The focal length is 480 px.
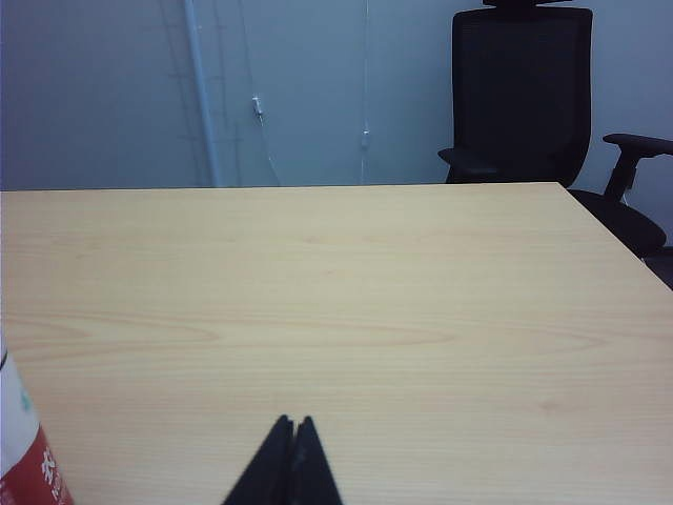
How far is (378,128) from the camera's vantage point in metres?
1.89

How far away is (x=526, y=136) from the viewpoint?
149.1 centimetres

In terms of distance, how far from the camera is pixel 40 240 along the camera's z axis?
583mm

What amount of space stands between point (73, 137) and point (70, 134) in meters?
0.01

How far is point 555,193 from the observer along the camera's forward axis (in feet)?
2.20

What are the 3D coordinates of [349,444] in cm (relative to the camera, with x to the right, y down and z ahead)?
(0.4, 11.9, 29.4)

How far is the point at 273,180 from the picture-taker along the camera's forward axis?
200.5cm

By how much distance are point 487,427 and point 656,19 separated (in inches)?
73.59

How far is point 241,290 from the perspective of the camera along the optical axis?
1.517 feet

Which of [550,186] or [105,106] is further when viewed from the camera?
[105,106]

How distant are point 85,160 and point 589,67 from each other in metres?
1.91

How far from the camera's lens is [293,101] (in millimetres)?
1860

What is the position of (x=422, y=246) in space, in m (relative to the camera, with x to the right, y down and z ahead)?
(0.089, -0.005, 0.534)

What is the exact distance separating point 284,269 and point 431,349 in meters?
0.19

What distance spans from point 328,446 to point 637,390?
8.40 inches

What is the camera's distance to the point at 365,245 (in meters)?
0.54

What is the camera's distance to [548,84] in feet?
4.77

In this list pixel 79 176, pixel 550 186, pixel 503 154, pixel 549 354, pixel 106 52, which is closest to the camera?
pixel 549 354

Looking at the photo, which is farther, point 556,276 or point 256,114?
point 256,114

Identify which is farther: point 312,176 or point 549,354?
point 312,176

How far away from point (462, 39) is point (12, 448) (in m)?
1.48

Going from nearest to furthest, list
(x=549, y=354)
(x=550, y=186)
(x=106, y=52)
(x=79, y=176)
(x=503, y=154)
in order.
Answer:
(x=549, y=354), (x=550, y=186), (x=503, y=154), (x=106, y=52), (x=79, y=176)

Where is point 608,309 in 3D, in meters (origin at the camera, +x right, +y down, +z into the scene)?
(0.228, 0.051, 0.413)
